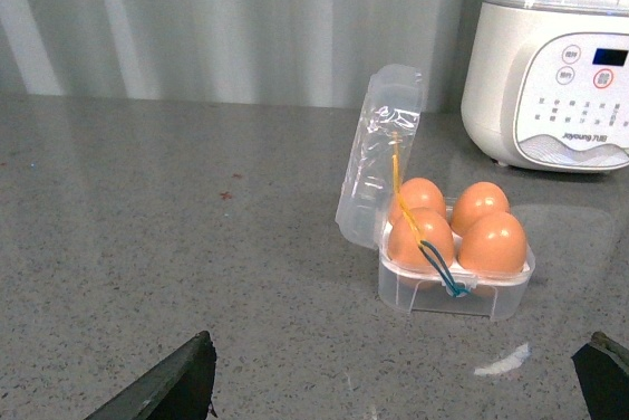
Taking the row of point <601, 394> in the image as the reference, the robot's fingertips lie above it.
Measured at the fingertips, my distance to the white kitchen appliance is 16.5 inches.
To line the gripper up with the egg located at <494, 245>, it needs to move 2.9 inches to the right.
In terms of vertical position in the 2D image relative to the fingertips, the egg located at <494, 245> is further up.
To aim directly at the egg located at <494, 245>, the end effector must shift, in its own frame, down.
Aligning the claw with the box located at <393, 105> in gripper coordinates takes 0.4 inches to the right and 0.9 inches up.
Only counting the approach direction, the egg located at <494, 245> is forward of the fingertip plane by 6.1 inches.
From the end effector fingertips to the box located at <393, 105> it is 6.2 inches.
